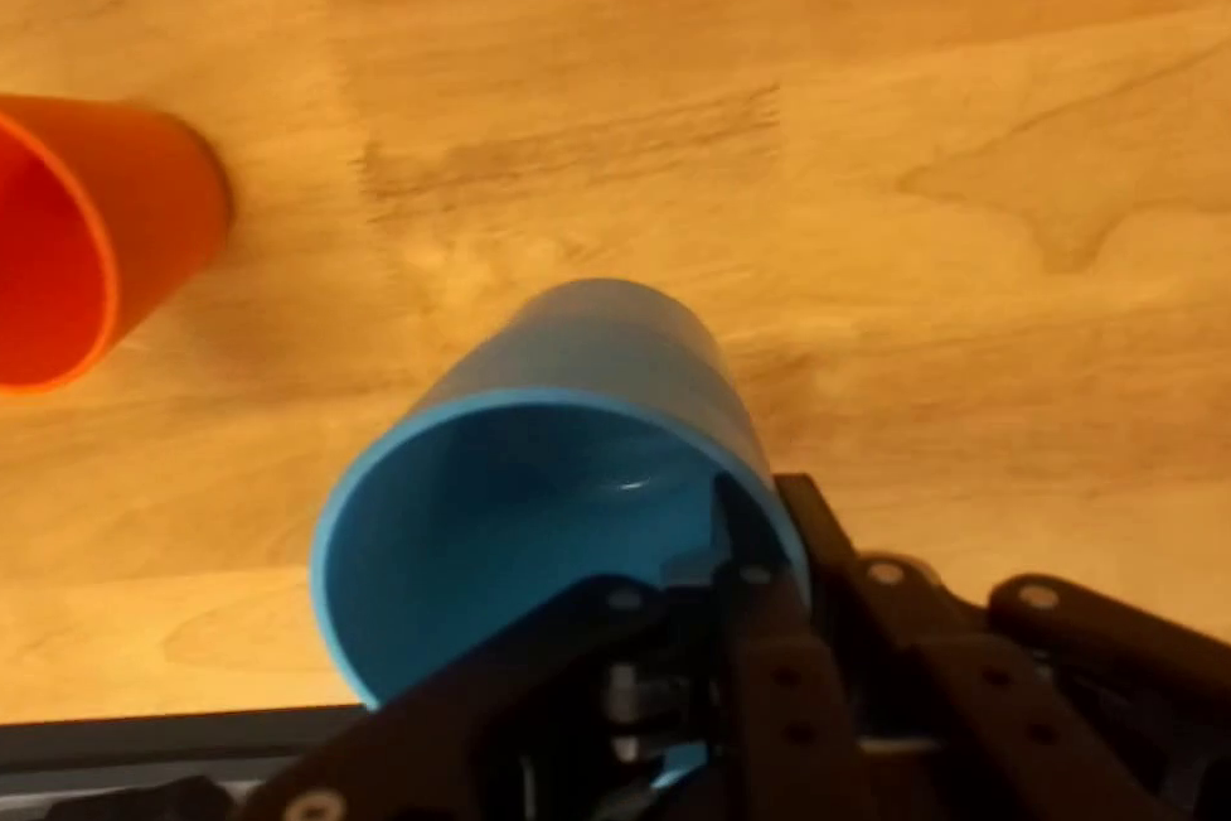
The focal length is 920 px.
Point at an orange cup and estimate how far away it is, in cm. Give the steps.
Location: (150, 188)
Opposite edges: (15, 390), (32, 96)
Apparent span = √((32 - 15)² + (390 - 96)²) = 294 px
Physical span ≈ 8.0 cm
Depth = focal length · physical span / apparent span = 920 · 8.0 / 294 = 25.0 cm
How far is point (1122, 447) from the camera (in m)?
0.313
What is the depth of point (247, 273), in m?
0.322
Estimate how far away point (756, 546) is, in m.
0.139
